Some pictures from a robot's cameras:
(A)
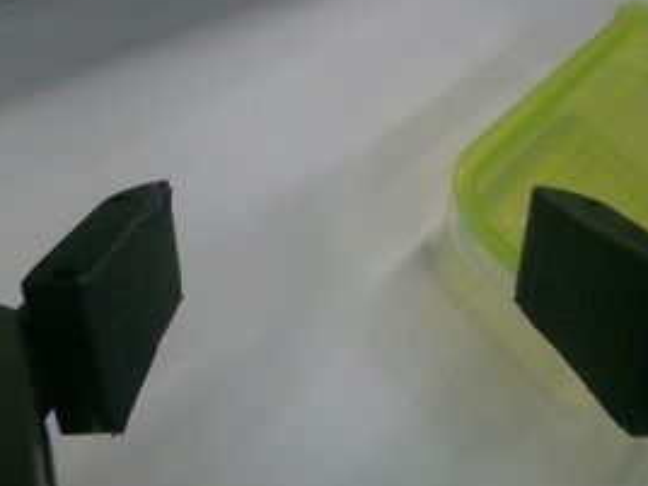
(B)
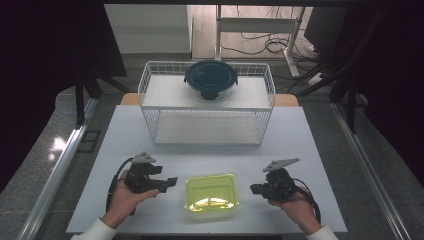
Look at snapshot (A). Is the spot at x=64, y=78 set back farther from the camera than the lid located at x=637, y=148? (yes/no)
no
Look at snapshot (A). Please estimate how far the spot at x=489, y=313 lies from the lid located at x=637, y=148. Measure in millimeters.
109 millimetres
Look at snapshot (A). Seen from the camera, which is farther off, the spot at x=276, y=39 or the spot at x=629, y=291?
the spot at x=276, y=39
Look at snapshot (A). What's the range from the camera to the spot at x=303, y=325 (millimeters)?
171 millimetres
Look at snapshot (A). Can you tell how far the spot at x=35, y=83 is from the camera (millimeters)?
180 millimetres
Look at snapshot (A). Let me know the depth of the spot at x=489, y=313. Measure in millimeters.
192 millimetres
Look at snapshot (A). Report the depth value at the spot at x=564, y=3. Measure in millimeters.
283 millimetres
